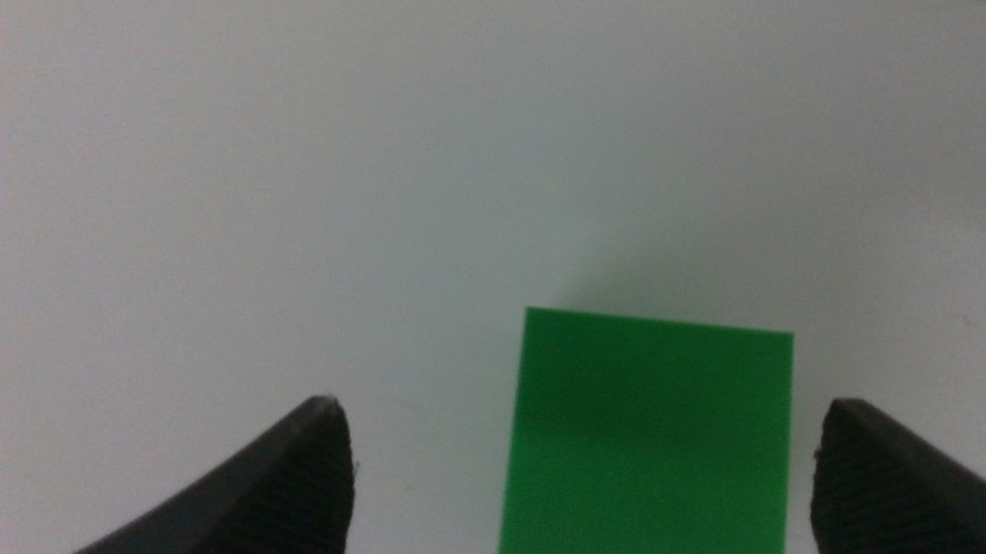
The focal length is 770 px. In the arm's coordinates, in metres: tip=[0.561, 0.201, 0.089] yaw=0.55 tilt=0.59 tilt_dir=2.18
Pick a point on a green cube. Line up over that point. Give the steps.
Green cube: at (651, 442)
Spot straight below the gripper: (586, 450)
Gap right in the picture ≈ 0.012 m
Gap up in the picture ≈ 0.002 m
Picture right, in the arm's axes = (cos(yaw), sin(yaw)) = (cos(0.55), sin(0.55)) = (0.853, 0.523)
Picture up, in the arm's axes = (-sin(yaw), cos(yaw)) = (-0.523, 0.853)
Move = gap right × picture right + gap up × picture up = 0.012 × (0.853, 0.523) + 0.002 × (-0.523, 0.853) = (0.009, 0.008) m
Target = tip + move = (0.561, 0.201) + (0.009, 0.008) = (0.570, 0.209) m
Length of the move = √(0.009² + 0.008²) = 0.012 m
Already lined up (within 0.02 m)? 0.012 < 0.02, so yes
